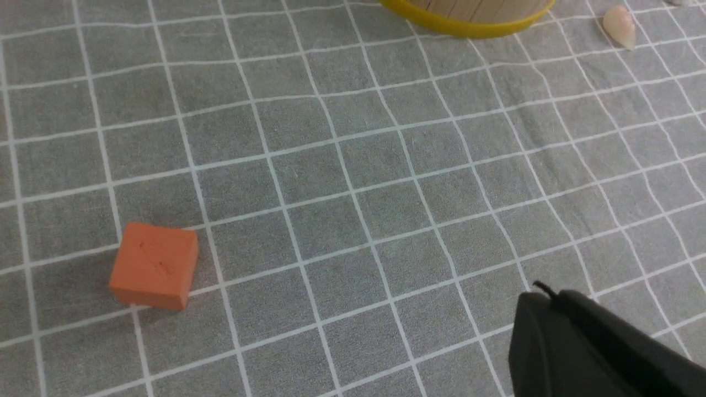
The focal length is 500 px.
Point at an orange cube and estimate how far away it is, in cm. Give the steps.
Position in the image: (155, 264)
Opposite edges: (148, 306), (160, 226)
Size in pixels = sqrt((160 - 148)^2 + (306 - 226)^2) = 81 px
Actual size ≈ 4.5 cm
Depth = focal length * actual size / size in pixels = 500 * 4.5 / 81 = 27.8 cm
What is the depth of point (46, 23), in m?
0.339
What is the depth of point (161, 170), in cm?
31.6
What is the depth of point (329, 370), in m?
0.290
